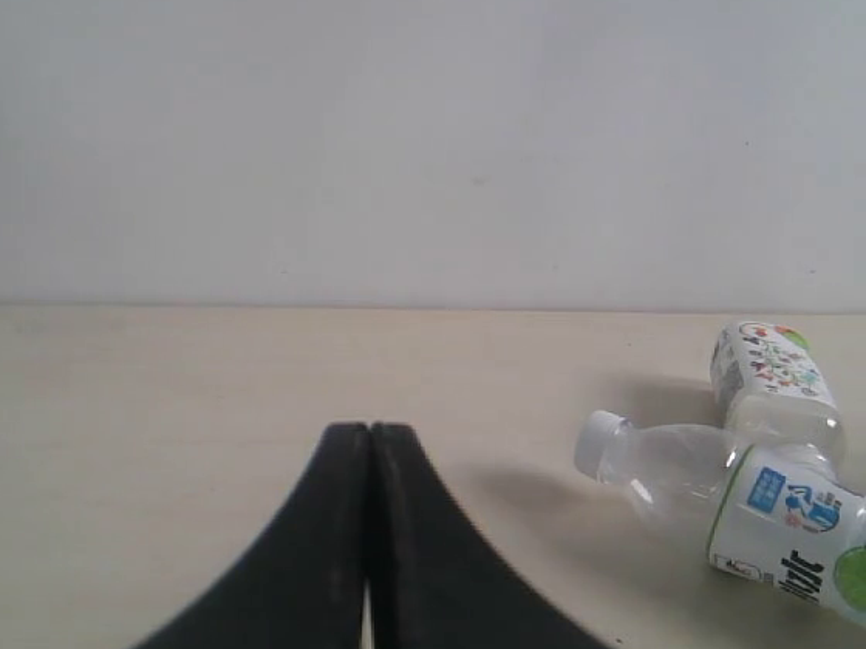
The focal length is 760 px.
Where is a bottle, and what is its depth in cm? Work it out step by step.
Position in the image: (761, 510)
Opposite edges: (710, 562), (755, 445)
Apparent size = √((755 − 710)² + (562 − 445)²) = 125 px
True size ≈ 6.1 cm
Distance from the camera = focal length × true size / apparent size = 760 × 6.1 / 125 = 37.1 cm
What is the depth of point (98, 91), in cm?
60.5
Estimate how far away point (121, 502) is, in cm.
45.1
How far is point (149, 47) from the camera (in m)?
0.590
